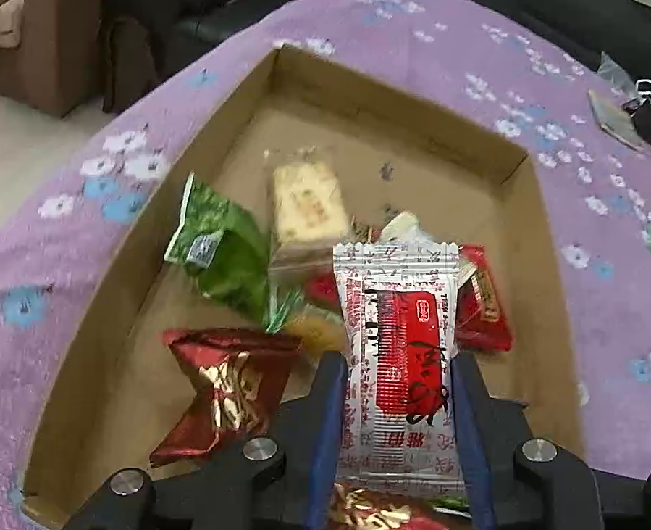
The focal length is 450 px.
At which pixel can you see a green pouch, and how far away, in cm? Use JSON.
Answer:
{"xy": [221, 249], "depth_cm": 17.7}

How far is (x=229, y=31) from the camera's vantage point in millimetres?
1037

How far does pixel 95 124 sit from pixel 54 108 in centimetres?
15.7

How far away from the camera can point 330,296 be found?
19.3 centimetres

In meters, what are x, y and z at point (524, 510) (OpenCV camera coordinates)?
(0.030, 0.040, 0.058)

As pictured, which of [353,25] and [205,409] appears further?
[353,25]

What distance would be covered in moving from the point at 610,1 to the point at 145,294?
170.0 centimetres

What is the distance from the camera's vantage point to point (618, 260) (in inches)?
12.23

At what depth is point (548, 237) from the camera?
0.243 metres

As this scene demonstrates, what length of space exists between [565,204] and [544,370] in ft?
0.628

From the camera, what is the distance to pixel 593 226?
12.92 inches

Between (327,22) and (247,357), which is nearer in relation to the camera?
(247,357)

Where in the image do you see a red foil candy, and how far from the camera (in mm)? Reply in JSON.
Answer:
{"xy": [221, 386], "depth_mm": 141}

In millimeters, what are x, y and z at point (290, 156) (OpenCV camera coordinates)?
(-22, -65, 263)

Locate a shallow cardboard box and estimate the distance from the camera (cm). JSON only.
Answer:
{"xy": [402, 97], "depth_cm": 28.9}

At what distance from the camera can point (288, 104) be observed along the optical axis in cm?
29.7

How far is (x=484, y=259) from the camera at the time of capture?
0.798 feet

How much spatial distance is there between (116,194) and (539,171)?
1.087 feet

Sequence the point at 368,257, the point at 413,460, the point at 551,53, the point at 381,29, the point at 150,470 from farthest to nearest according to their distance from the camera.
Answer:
the point at 551,53
the point at 381,29
the point at 150,470
the point at 368,257
the point at 413,460

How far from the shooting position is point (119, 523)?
2.24 inches
